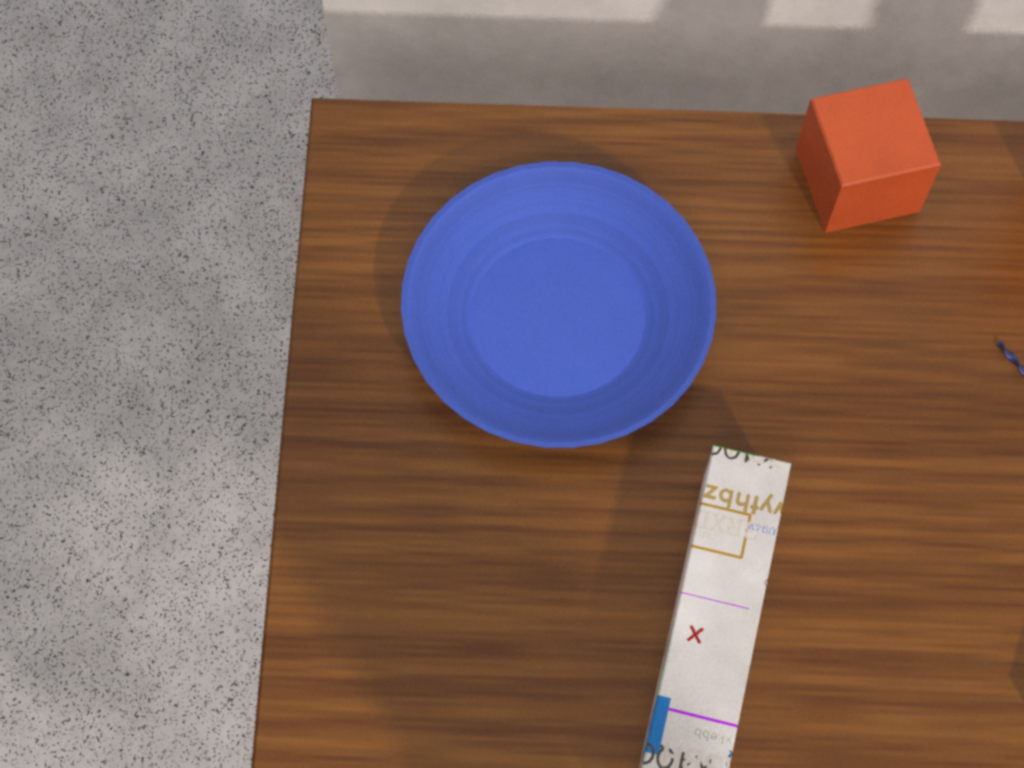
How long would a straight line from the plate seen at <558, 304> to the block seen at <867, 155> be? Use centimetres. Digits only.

17.7

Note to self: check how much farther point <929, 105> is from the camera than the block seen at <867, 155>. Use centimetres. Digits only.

27.9

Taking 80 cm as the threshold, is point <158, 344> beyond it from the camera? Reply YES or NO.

YES.

